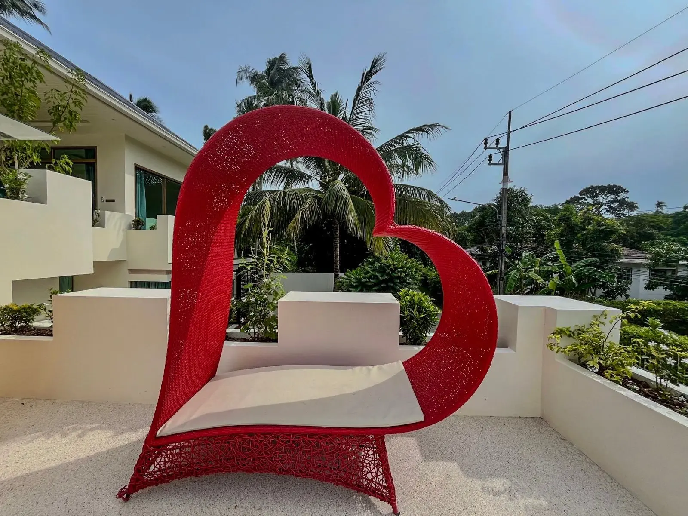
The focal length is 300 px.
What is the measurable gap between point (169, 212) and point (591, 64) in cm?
1357

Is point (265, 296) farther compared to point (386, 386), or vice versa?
point (265, 296)

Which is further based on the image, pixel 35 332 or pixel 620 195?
pixel 620 195

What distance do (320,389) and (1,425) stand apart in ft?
8.77

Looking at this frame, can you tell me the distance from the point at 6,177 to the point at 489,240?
15.5 metres

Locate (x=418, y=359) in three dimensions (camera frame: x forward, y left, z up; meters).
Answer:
(2.38, -0.60, -0.82)

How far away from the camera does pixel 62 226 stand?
477cm

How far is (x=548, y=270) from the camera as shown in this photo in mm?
8711

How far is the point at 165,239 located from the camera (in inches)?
268

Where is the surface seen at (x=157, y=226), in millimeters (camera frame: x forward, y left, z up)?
(6801, 4299, 727)

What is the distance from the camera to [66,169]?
12.0 ft

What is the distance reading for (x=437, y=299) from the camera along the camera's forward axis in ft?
37.6

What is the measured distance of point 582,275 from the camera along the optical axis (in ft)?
26.9

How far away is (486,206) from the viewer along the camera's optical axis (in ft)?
47.0

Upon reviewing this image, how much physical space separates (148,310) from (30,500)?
4.33 ft

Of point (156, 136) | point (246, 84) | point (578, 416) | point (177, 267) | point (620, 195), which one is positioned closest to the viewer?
point (177, 267)

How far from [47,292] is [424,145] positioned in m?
8.72

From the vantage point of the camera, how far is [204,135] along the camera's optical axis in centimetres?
1889

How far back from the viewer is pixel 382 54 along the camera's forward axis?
23.9ft

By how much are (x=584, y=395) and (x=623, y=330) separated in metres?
3.74

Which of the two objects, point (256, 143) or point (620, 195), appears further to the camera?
point (620, 195)

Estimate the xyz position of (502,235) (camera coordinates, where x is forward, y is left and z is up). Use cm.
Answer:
(1067, -574, 82)

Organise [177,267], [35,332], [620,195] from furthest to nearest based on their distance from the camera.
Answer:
[620,195] → [35,332] → [177,267]
